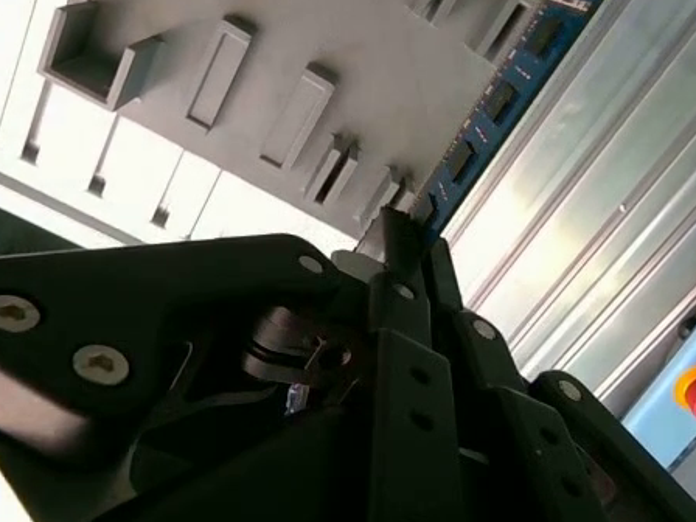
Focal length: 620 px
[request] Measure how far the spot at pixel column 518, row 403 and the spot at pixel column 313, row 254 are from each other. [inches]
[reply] 1.9 in
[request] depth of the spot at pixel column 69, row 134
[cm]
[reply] 35.4 cm
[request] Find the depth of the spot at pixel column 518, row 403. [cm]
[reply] 10.0 cm
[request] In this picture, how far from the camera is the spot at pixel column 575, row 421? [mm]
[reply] 114 mm
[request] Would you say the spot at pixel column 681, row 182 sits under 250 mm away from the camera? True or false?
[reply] False
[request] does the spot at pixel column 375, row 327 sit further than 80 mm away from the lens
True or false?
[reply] True
